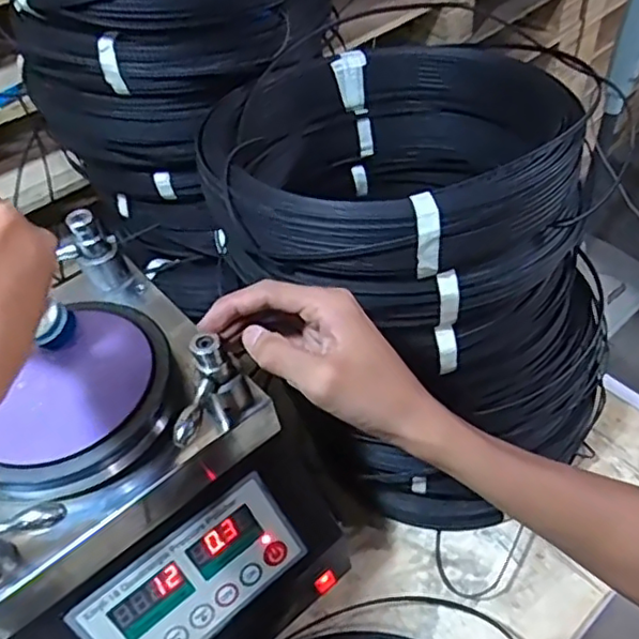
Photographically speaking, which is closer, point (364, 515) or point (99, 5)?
point (99, 5)

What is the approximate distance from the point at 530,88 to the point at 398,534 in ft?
1.416

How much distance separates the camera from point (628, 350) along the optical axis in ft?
5.350

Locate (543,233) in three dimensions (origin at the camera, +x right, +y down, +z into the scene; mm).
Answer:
(167, -64, 465)

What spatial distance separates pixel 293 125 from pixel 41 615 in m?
0.437

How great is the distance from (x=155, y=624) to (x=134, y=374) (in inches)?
7.03

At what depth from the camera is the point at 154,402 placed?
0.440m

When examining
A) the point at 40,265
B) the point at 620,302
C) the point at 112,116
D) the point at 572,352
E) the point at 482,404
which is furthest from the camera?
the point at 620,302

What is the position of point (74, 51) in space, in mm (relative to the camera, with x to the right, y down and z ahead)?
(-206, -227, 583)

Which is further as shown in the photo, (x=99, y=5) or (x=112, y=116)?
(x=112, y=116)

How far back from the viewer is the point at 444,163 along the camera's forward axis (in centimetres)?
65.6

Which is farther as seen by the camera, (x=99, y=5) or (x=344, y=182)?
(x=344, y=182)

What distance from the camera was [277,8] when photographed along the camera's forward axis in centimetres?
59.2

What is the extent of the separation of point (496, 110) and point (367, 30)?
2.223ft

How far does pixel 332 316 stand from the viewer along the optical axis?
378 millimetres

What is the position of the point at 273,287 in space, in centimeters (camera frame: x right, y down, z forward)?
(-2.6, -1.9, 38.9)

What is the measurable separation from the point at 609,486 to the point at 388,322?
0.189 metres

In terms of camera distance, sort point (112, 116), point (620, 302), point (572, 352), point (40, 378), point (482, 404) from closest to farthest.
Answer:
point (40, 378)
point (482, 404)
point (572, 352)
point (112, 116)
point (620, 302)

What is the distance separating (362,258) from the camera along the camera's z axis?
0.433 m

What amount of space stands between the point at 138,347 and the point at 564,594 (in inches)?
17.33

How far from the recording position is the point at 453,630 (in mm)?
557

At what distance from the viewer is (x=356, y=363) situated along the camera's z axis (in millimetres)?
368

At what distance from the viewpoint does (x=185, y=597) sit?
0.463m
